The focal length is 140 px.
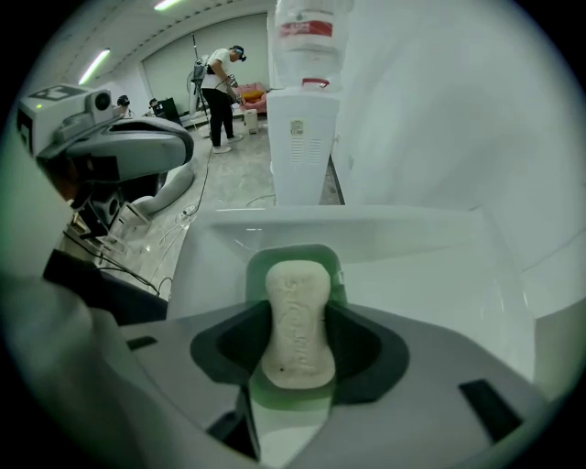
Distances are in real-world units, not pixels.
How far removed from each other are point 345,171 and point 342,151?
0.22 meters

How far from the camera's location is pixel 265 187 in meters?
1.33

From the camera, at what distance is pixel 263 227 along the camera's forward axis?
0.13 m

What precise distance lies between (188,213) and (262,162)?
39.98 inches

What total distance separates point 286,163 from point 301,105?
10.46 inches

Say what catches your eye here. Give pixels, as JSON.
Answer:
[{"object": "person", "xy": [220, 92]}, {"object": "green soap dish", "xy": [293, 252]}]

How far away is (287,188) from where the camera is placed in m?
0.75

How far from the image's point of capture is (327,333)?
92mm

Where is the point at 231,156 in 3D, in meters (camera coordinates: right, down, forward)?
(-0.862, -1.030, 1.628)

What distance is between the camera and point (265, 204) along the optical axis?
1216mm

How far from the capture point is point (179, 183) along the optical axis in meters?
1.19

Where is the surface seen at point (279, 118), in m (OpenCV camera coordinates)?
(-0.061, -0.451, 0.454)

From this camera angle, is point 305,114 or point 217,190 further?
point 217,190

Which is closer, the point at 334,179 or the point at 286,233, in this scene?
the point at 286,233

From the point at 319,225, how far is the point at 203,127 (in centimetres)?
317.6

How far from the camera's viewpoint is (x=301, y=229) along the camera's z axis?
0.436 feet

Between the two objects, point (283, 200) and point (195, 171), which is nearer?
point (283, 200)

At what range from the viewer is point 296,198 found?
0.80 meters
